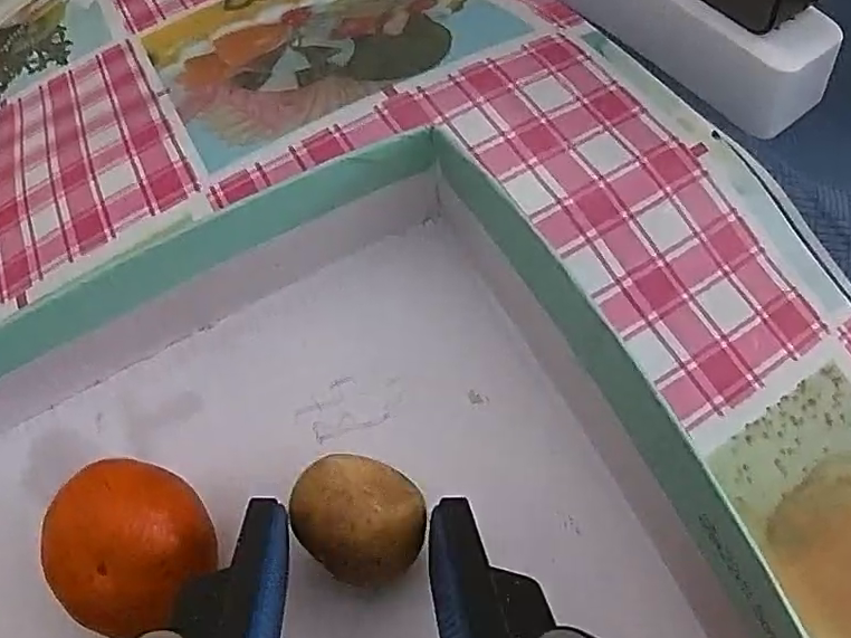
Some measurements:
[request] What distance separates the small round brown fruit near (357, 515) from the camera in cm? No need to be exact. Tell me briefly.
[reply] It's roughly 12 cm from the lens.
[request] Depth to the orange near (128, 531), please. Report lengths in cm. No need to be exact. Tell me briefly.
[reply] Maybe 11 cm.
[request] Determine the distance from the orange near (128, 531) to the small round brown fruit near (357, 515). Report lengths in cm. No need to be exact. Tell me briefly.
[reply] My estimate is 4 cm.
[request] is the small round brown fruit near (357, 515) over 1 cm wide
True or false?
[reply] true
